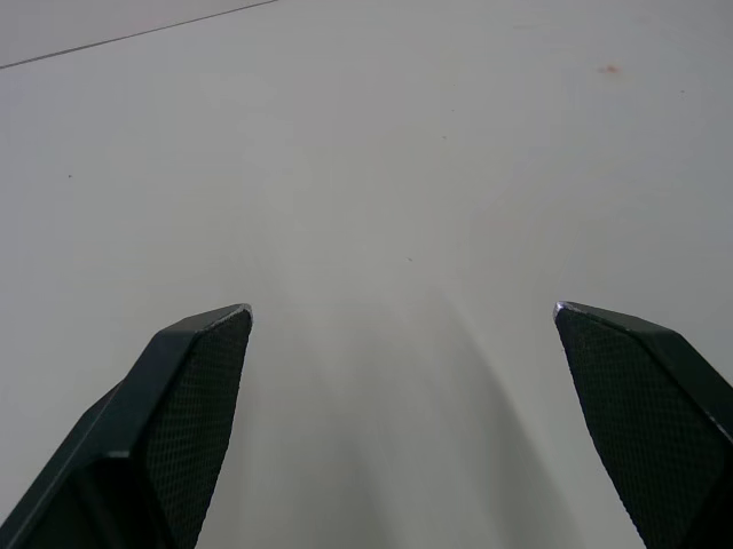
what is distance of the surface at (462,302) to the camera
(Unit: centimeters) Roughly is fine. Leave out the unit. 15
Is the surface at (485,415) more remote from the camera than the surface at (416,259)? No
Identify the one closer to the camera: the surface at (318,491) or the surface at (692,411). surface at (692,411)
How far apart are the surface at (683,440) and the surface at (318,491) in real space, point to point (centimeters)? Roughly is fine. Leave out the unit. 8
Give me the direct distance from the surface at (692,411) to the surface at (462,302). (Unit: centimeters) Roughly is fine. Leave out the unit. 9
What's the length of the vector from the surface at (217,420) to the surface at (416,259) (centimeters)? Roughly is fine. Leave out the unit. 9
